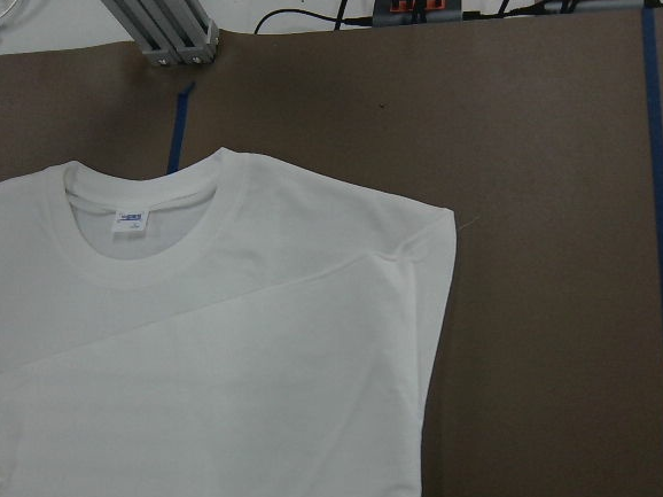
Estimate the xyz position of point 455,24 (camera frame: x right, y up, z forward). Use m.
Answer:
(0.109, 0.196, 0.465)

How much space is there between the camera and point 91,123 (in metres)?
0.510

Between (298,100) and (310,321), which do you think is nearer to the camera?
(310,321)

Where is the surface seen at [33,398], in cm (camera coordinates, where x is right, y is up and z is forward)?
(-24.6, -12.4, 44.2)

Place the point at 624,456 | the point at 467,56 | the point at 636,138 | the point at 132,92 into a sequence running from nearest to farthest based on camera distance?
the point at 624,456
the point at 636,138
the point at 467,56
the point at 132,92

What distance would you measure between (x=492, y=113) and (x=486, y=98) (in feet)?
0.048

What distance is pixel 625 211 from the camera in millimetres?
394

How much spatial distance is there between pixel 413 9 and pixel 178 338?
404mm

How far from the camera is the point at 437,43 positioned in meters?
0.464

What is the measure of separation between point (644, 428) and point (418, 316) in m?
0.170

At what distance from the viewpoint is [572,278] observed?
15.29 inches

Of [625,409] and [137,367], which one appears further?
[137,367]

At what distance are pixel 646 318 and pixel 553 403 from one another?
9.0 centimetres

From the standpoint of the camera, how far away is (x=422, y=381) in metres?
0.383

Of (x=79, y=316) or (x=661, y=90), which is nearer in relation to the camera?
(x=661, y=90)

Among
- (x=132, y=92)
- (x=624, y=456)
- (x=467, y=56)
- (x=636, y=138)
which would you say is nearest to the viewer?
(x=624, y=456)

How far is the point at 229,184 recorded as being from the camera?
1.518 ft

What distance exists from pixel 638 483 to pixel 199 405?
1.040 ft

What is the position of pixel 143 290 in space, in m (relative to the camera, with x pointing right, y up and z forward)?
(-0.158, -0.036, 0.452)

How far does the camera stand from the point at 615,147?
0.409m

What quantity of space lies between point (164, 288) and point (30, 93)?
25.9 centimetres

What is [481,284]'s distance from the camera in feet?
1.314

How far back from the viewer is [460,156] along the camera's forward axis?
43.1 centimetres
